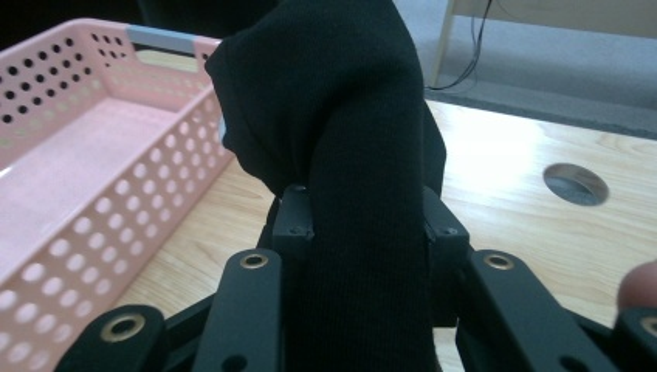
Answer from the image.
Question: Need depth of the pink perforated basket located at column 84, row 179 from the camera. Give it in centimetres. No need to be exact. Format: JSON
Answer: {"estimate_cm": 30}

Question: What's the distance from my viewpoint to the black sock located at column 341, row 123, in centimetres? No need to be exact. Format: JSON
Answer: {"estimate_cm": 8}

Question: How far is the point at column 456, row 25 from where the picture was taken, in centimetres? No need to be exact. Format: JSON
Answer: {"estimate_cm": 159}

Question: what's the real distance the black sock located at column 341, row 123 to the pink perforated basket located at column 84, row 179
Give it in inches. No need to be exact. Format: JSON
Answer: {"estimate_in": 12}

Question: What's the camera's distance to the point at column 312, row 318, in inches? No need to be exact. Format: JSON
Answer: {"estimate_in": 3}

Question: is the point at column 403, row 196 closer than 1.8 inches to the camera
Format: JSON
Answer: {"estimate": false}

